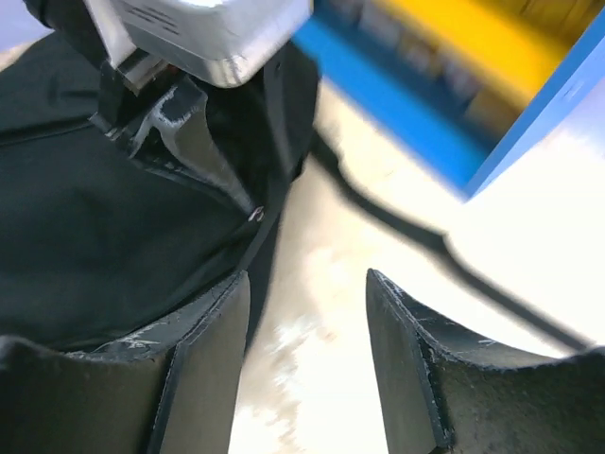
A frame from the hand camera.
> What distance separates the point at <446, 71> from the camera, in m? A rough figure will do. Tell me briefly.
The z-distance from the camera to the point at <446, 71> is 0.45 metres.
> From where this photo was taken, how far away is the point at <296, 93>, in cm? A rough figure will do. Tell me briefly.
In camera coordinates, the point at <296, 93> has a depth of 36 centimetres.
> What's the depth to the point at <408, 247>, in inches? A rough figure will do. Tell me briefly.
Measured from the camera, the point at <408, 247> is 15 inches away.
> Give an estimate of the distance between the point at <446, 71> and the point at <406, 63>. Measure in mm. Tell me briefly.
The 3D distance between the point at <446, 71> and the point at <406, 63> comes to 60 millimetres.
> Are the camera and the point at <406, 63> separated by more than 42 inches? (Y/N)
N
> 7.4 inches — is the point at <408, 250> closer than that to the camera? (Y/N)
N
